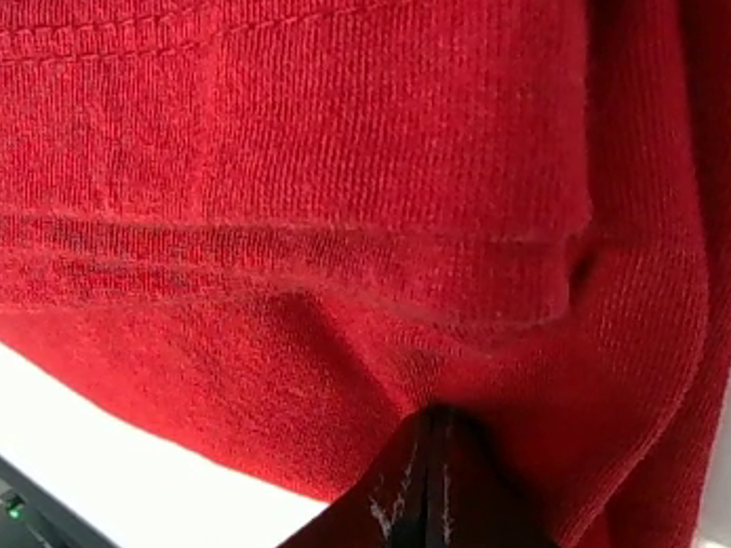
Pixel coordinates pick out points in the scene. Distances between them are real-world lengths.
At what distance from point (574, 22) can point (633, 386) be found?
4.4cm

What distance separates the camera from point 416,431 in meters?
0.128

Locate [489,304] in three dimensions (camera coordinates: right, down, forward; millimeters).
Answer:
(13, 3, 89)

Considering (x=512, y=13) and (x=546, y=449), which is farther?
(x=546, y=449)

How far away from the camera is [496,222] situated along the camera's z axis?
0.268 feet

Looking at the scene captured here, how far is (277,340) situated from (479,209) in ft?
0.225

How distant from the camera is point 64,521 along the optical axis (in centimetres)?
47.9

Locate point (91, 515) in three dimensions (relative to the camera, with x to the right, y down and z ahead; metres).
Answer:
(-0.138, 0.123, 0.436)

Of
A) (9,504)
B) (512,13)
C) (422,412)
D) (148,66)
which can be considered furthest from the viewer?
(9,504)

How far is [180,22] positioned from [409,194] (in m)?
0.035

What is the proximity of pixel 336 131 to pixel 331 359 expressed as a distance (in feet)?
0.197

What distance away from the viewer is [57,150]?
0.115 meters

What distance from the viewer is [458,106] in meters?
0.080

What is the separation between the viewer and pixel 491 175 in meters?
0.080

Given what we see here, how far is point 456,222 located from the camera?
0.273 ft

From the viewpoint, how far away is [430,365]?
0.120 metres

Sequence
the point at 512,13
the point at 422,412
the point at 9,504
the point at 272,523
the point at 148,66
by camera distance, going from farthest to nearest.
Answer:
the point at 9,504
the point at 272,523
the point at 422,412
the point at 148,66
the point at 512,13

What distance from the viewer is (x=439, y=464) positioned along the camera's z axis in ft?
0.373

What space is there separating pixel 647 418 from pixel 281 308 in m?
0.063

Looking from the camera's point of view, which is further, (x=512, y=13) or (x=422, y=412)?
(x=422, y=412)

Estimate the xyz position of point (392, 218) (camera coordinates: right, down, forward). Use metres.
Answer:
(0.003, -0.006, 0.087)

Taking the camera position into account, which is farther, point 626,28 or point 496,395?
point 496,395

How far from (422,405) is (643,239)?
2.14 inches
